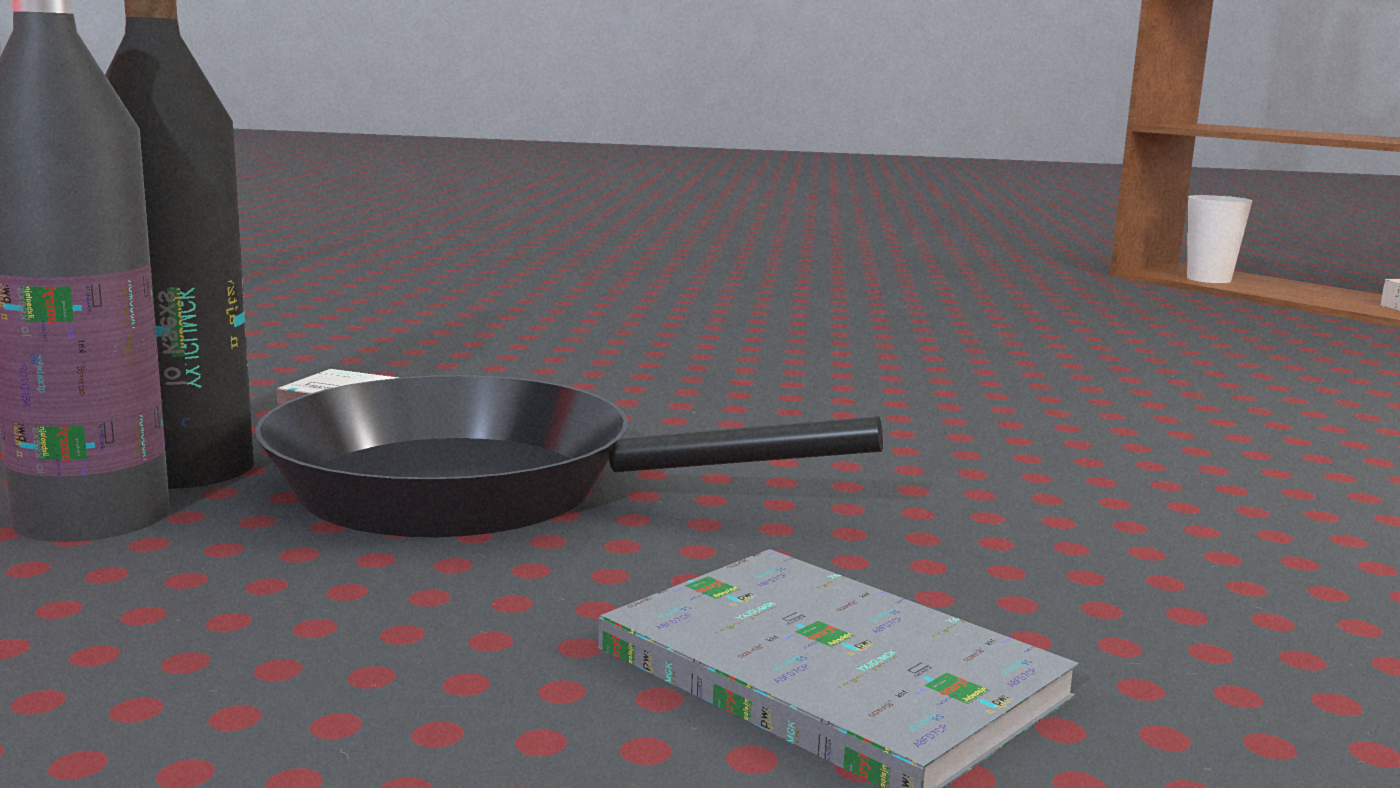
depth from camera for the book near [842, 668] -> 23.0 inches
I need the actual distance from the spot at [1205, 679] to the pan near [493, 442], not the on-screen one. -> 20.4 inches
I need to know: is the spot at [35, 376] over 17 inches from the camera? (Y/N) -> Y
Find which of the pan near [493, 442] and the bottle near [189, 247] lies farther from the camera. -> The pan
